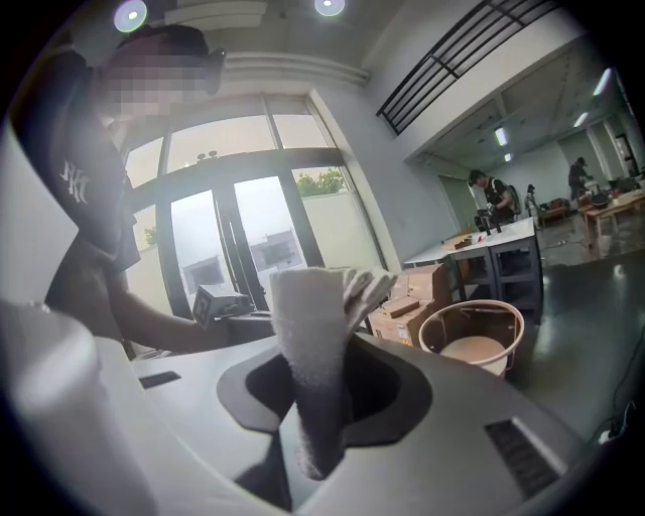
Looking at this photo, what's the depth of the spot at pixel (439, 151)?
2.72 m
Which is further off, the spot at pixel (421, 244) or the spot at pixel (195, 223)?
the spot at pixel (421, 244)
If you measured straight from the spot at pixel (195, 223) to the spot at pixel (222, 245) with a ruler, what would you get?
0.47 m
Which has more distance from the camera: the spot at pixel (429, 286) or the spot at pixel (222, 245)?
the spot at pixel (222, 245)
